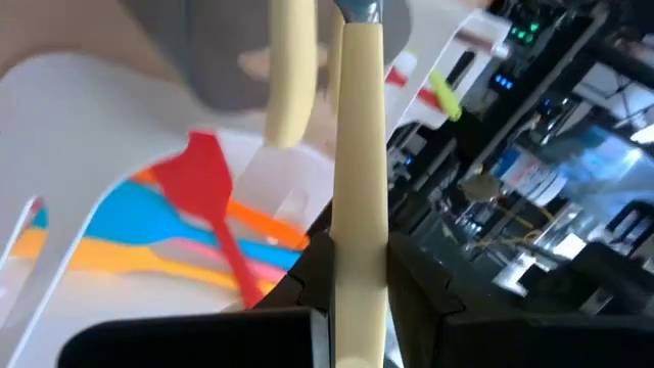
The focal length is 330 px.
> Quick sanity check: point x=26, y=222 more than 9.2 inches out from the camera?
no
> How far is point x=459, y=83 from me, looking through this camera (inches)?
16.5 inches
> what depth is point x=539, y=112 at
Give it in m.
0.936 metres
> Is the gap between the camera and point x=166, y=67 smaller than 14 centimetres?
no
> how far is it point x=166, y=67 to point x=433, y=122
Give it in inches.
13.3 inches
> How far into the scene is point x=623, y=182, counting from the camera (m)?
0.868 metres
